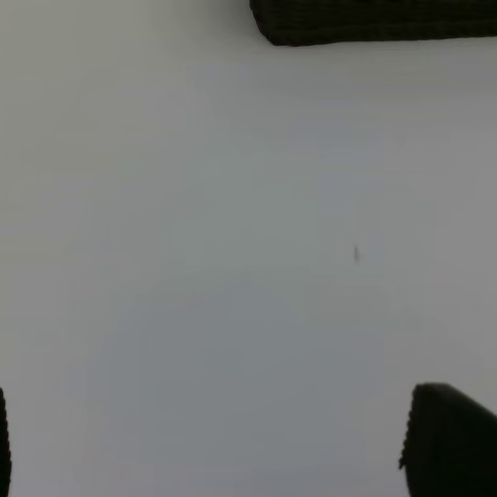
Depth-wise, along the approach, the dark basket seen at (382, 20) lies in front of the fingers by 382mm.
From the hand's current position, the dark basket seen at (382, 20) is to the right.
